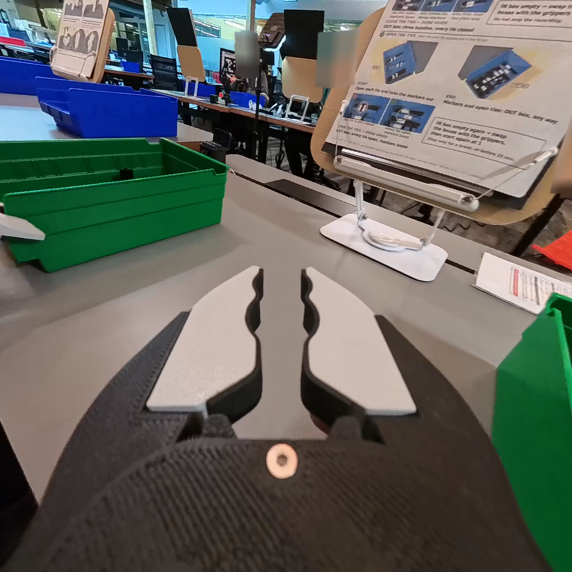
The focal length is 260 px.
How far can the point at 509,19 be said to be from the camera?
1.017 feet

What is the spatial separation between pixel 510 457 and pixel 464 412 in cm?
19.5

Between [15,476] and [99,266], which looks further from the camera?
[99,266]

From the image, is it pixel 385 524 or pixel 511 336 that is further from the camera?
pixel 511 336

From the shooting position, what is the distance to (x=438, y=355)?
0.303 metres

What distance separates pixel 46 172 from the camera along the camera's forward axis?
39.3 cm

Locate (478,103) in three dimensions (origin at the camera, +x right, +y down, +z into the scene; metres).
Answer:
(0.243, -0.230, 0.323)

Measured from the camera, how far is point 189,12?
1.976 metres

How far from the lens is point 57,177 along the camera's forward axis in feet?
1.321

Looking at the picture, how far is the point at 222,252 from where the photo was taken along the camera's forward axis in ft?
1.333

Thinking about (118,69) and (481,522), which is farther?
(118,69)

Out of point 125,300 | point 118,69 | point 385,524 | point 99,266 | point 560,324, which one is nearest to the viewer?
point 385,524

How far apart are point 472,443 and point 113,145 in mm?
594

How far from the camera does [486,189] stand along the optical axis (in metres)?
0.325

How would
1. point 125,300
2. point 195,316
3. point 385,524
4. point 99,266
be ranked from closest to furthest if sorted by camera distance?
1. point 385,524
2. point 195,316
3. point 125,300
4. point 99,266

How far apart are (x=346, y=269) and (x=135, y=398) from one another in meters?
0.385

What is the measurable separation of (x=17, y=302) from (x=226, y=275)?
0.225 metres

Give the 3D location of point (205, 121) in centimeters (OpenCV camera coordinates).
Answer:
(-83.1, -169.3, 262.3)

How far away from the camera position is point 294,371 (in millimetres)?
256

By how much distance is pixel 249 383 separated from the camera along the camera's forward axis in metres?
0.071

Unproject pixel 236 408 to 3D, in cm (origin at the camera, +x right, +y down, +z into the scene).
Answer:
(-1.4, 3.4, 7.1)

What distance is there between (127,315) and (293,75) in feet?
7.182

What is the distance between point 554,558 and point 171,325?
7.70 inches
